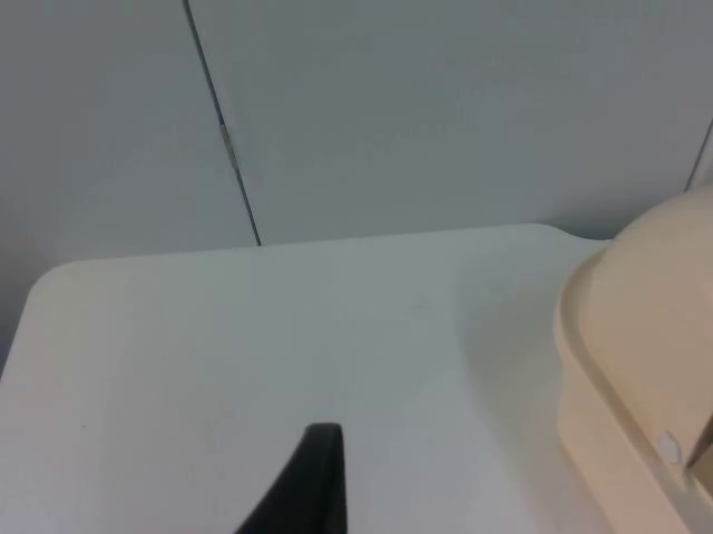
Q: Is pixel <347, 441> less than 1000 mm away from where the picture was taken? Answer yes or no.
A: Yes.
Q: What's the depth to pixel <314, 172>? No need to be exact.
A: Roughly 579 mm from the viewpoint.
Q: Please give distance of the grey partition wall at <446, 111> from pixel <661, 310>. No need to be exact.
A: Estimated: 253 mm.
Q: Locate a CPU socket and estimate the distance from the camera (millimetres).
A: I can't spot any CPU socket.
